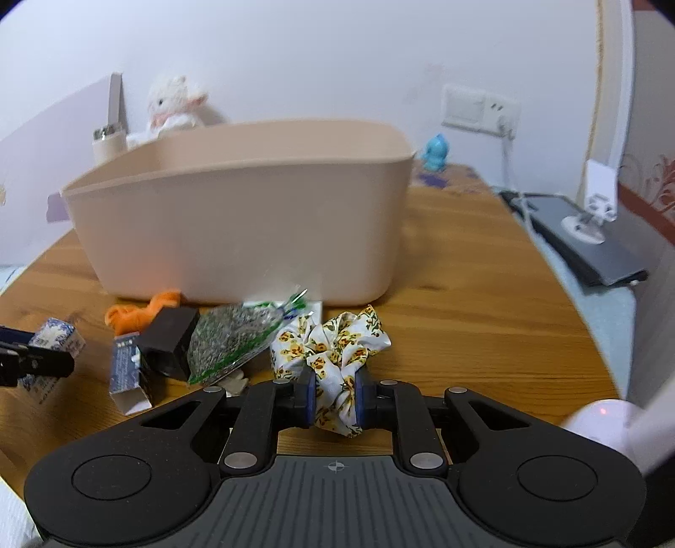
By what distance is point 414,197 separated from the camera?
0.43m

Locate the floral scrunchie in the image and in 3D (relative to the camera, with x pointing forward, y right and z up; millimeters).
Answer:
(333, 358), at (139, 0, -28)

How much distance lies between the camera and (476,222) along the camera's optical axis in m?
0.37

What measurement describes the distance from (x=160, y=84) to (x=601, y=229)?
0.95 meters

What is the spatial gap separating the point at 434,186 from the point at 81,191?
0.48 meters

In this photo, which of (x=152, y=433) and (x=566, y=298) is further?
(x=566, y=298)

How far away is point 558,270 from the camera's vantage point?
1.366 feet

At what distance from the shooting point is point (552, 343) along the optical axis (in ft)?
0.69

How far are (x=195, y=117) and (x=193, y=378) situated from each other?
23.95 inches

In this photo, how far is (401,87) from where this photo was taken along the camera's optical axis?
528 millimetres

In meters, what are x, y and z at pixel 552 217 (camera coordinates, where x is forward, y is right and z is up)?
(0.489, 0.418, 0.152)

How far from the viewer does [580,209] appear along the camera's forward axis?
536 mm

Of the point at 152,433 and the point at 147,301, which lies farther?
the point at 147,301

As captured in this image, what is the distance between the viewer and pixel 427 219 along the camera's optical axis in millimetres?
374

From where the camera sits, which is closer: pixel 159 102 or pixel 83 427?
pixel 83 427

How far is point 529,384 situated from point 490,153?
1.931ft

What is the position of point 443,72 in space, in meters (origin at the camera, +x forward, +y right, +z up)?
(0.491, 0.220, 0.452)

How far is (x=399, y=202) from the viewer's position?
18.9cm
